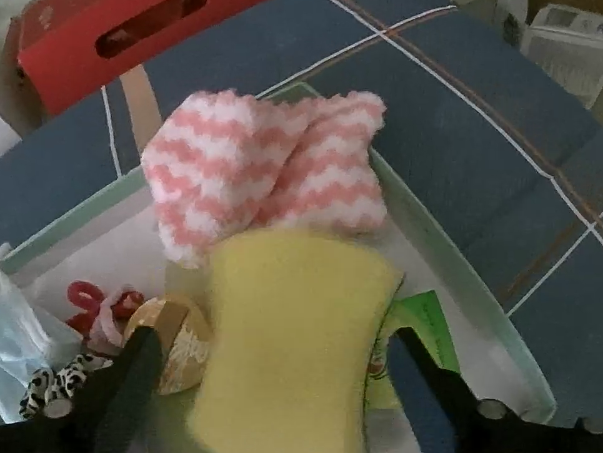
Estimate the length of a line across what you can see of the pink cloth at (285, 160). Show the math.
Physical size ≈ 11.5 cm
Edge pixels: (150, 188), (369, 144)
Size in the image = √((369 - 150)² + (188 - 144)²) = 223 px
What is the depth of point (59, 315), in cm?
22.2
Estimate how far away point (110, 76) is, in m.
0.418
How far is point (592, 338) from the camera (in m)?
0.143
